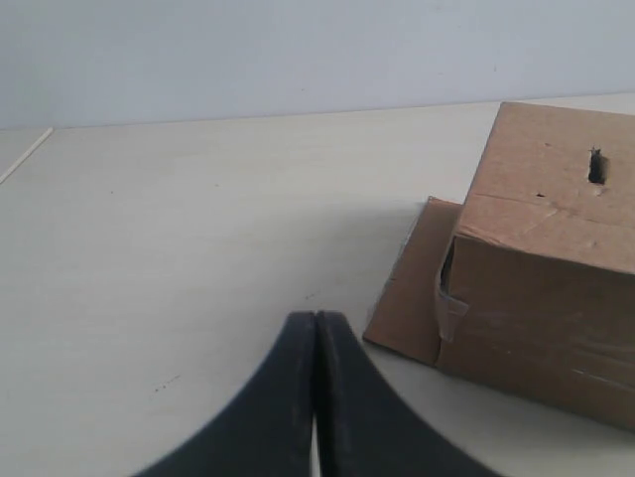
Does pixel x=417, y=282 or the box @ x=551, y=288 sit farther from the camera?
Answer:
Pixel x=417, y=282.
